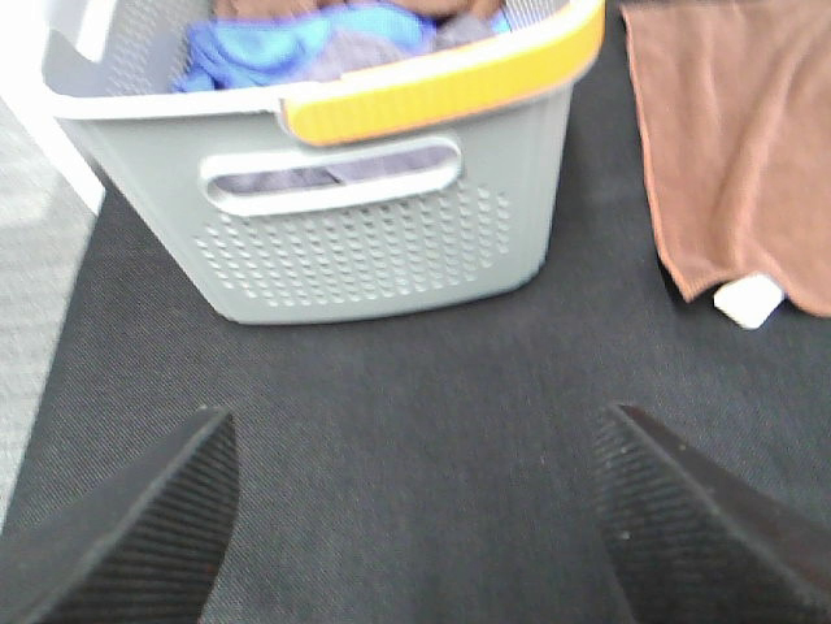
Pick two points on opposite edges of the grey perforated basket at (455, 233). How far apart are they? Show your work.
Real size: about 25.4 cm
Edge pixels: (73, 132), (550, 224)
Size in the image = sqrt((550 - 73)^2 + (224 - 132)^2) = 486 px
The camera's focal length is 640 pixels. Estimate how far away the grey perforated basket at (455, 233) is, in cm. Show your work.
Distance from the camera = focal length * real size / size in the image = 640 * 25.4 / 486 = 33.4 cm
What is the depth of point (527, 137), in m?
0.31
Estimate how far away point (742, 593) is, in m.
0.07
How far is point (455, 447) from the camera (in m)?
0.37
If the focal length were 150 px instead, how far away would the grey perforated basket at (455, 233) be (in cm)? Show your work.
Distance from the camera = focal length * real size / size in the image = 150 * 25.4 / 486 = 7.8 cm
